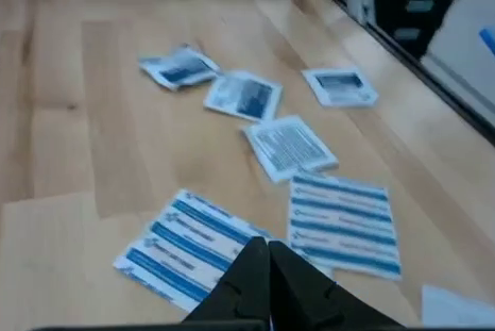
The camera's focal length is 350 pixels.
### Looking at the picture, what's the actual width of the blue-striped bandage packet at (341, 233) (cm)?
5.9 centimetres

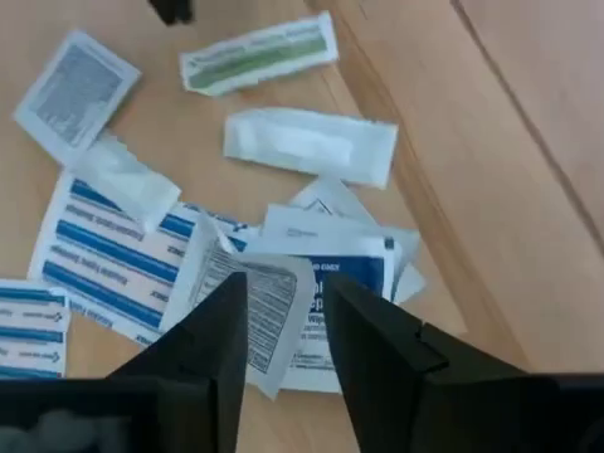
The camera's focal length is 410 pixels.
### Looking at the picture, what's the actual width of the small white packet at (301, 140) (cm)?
2.2 centimetres

